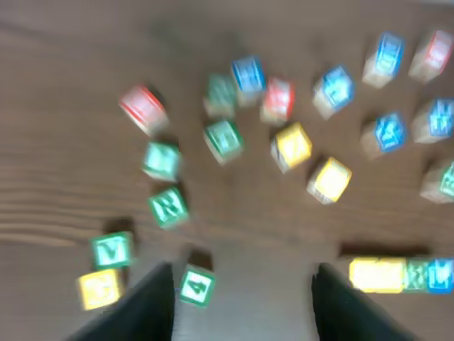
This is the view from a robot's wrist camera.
Which way the yellow-faced cube at 99,283 moves to reach the blue-topped cube at 442,284, left or right in the image: right.
Horizontal move in the image needed to bring the green-framed cube at 166,203 to the blue-topped cube at 442,284: right.
Vertical direction in the photo, the yellow-faced cube at 99,283 to the green-framed cube at 166,203: up.
Sliding the green-framed cube at 166,203 over to the blue-topped cube at 442,284 would move it in the image in this vertical direction: down.
